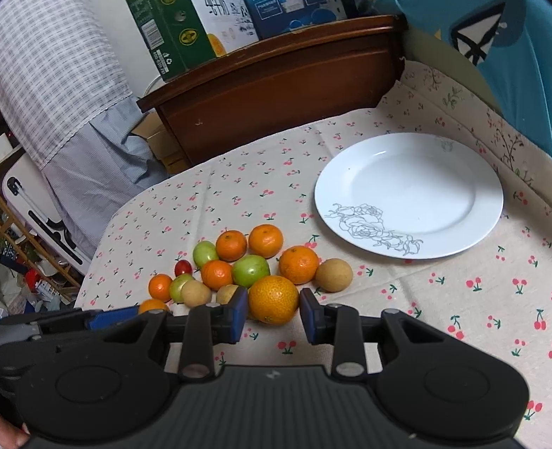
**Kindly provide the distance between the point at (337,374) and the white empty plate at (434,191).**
238 millimetres

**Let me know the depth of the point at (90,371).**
45 millimetres

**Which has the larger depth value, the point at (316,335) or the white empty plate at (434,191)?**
the white empty plate at (434,191)

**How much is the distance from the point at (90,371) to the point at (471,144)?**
357 millimetres

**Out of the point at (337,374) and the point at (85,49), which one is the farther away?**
the point at (85,49)

